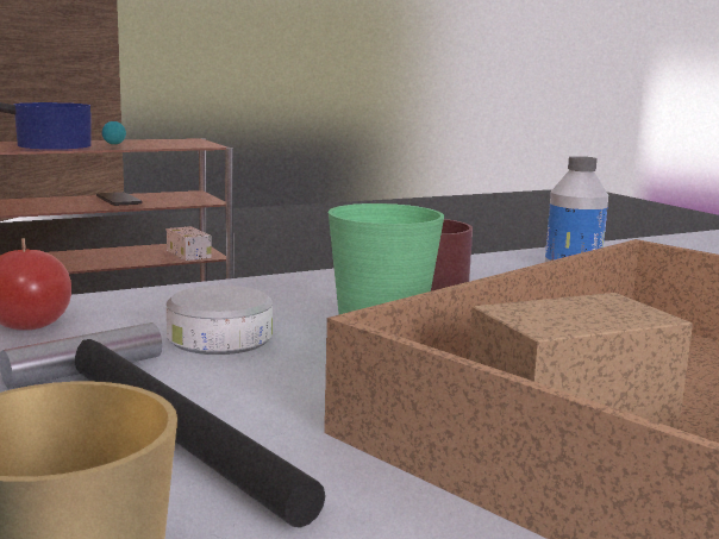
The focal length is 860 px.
- proximity winner the bottle at pixel x=576, y=211 vs the can at pixel x=219, y=319: can
- straight-line distance point x=117, y=146 to point x=585, y=376 (centimetres): 178
- line length the hammer at pixel x=194, y=422 to the cup at pixel x=382, y=252 (centimetres): 21
- camera-to-cup at pixel x=382, y=252 distance (centimetres): 64
- real distance the bottle at pixel x=576, y=211 to the can at pixel x=219, y=319 (centimetres): 44
- point x=683, y=270 camera depth (centimetres): 74
- dist point x=35, y=292 to point x=501, y=262 (centimetres): 53
- estimated depth of the hammer at pixel x=194, y=422 (centimetres): 49
